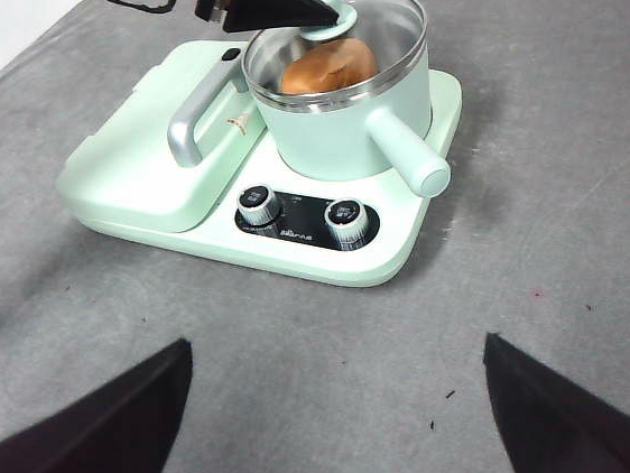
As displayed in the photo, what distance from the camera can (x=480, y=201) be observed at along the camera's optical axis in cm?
46.4

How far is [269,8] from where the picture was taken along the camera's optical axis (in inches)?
14.95

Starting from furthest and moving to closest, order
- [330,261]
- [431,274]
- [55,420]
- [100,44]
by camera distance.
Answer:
1. [100,44]
2. [431,274]
3. [330,261]
4. [55,420]

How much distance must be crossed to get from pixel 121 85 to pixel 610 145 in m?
0.660

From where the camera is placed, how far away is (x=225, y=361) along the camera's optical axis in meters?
0.432

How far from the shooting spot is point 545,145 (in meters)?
0.484

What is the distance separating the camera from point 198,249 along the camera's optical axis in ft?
1.518

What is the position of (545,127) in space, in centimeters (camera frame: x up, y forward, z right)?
(11.0, 49.8, 23.1)

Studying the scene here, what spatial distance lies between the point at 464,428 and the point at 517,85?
379 millimetres

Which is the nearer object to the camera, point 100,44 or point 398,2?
point 398,2

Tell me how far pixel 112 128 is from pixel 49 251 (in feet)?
0.528

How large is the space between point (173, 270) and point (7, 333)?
0.576 ft

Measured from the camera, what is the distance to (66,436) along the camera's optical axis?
81 millimetres

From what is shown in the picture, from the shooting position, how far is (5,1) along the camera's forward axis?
1185 millimetres

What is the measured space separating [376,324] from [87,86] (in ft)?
2.075

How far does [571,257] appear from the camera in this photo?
0.404 m

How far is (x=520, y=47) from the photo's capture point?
0.584 meters

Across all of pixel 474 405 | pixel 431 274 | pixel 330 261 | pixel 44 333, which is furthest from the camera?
pixel 44 333

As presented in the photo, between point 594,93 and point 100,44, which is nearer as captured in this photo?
point 594,93

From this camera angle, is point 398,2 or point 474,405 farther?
point 398,2

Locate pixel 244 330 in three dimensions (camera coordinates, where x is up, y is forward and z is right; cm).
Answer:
(-8.2, 44.6, -6.1)

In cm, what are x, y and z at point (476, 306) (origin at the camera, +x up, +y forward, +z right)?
(-5.6, 40.0, 13.0)

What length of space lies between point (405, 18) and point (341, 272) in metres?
0.225
